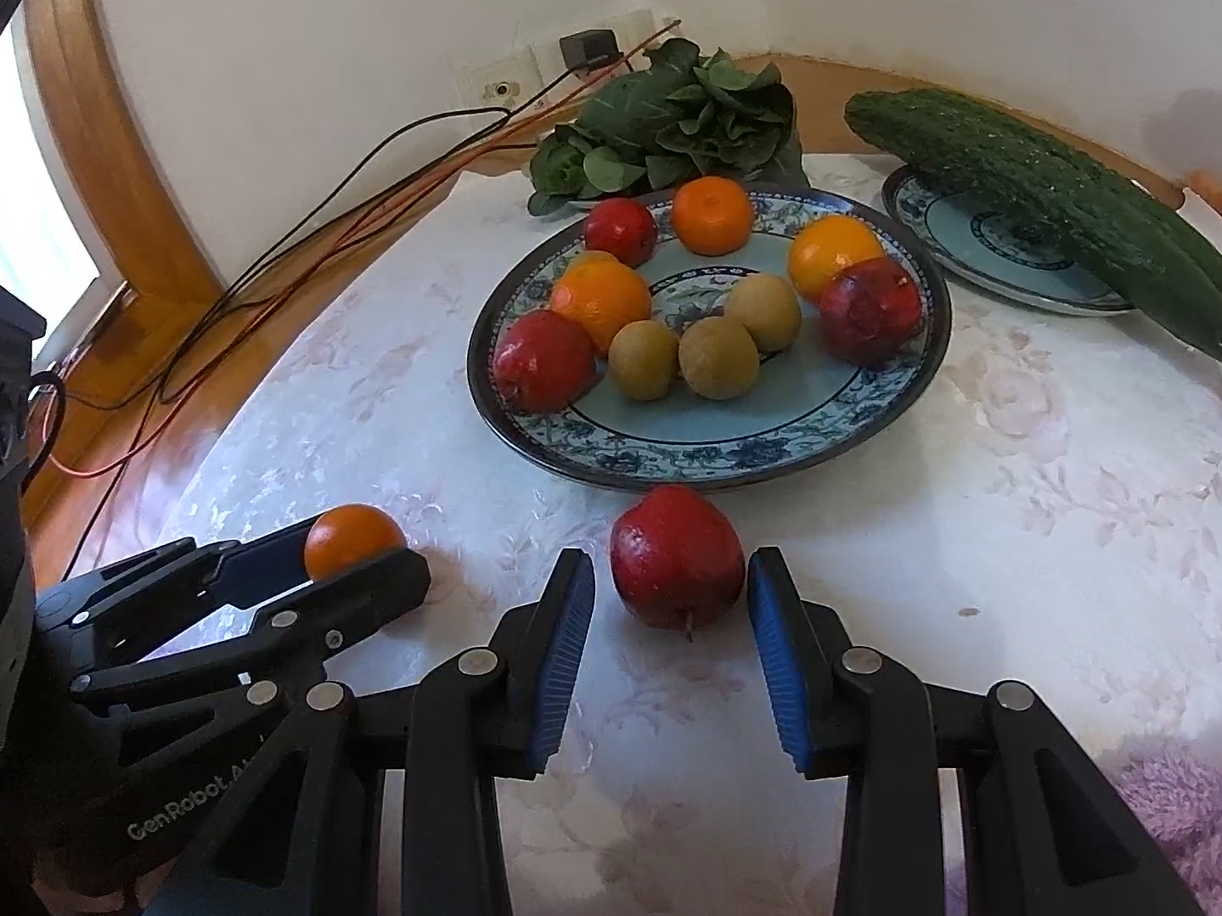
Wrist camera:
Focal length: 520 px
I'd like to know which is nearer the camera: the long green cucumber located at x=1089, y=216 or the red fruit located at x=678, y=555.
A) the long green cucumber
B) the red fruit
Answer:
B)
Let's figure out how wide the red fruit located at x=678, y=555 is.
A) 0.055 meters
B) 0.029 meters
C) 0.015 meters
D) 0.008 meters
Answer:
B)
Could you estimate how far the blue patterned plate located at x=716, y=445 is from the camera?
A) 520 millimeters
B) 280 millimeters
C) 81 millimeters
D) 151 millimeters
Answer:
D)
